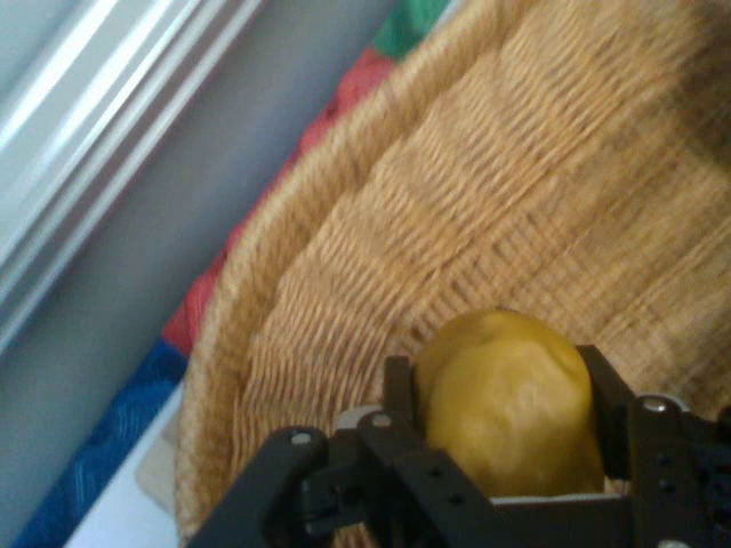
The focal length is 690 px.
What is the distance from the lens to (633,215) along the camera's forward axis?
0.877 feet

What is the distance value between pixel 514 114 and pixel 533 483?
16.4cm

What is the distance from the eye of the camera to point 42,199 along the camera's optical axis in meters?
0.41

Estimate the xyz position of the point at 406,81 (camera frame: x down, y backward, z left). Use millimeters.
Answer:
(-64, -230, -13)

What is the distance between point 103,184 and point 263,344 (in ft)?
0.82

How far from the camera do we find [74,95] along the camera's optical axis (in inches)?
16.15

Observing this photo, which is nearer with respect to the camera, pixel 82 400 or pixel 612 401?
pixel 612 401

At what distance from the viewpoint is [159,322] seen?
23.35 inches

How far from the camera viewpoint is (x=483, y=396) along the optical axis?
15.2cm

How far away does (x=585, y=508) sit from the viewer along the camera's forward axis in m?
0.11

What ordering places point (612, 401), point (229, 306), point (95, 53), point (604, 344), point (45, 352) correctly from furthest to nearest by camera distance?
1. point (45, 352)
2. point (95, 53)
3. point (604, 344)
4. point (229, 306)
5. point (612, 401)

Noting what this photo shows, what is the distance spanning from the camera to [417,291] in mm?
272

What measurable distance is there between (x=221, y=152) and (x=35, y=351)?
198 mm

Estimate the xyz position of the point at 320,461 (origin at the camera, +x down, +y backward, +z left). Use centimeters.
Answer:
(3.6, -13.2, 0.9)

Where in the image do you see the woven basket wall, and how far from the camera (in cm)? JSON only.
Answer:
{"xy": [456, 207], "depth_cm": 27.1}

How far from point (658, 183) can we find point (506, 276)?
6.8cm

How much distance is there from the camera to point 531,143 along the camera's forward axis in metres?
0.27

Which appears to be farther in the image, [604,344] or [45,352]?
[45,352]
